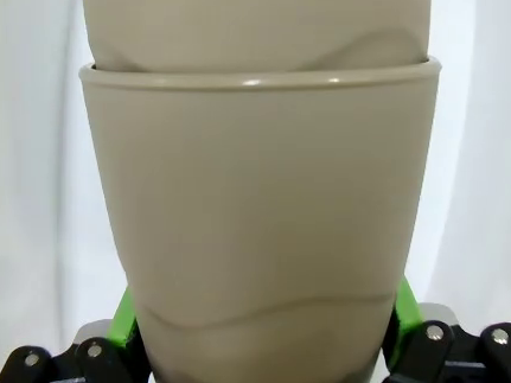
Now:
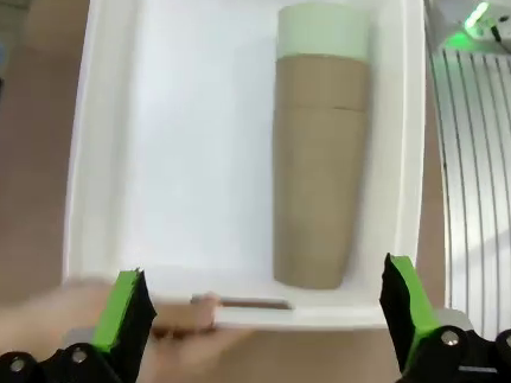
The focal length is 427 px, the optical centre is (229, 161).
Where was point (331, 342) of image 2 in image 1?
out of view
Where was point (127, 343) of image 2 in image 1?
on the gripper
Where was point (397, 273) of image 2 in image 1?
on the gripper
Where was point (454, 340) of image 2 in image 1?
on the gripper
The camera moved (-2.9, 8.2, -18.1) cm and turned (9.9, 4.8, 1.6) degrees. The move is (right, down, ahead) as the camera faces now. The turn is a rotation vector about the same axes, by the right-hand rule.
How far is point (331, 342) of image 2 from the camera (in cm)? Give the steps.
Same point in image 1: out of view, so can't triangulate
Depth: about 42.9 cm
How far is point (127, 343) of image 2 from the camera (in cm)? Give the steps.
Same point in image 1: it moves with the camera, so can't triangulate
Depth: about 10.9 cm
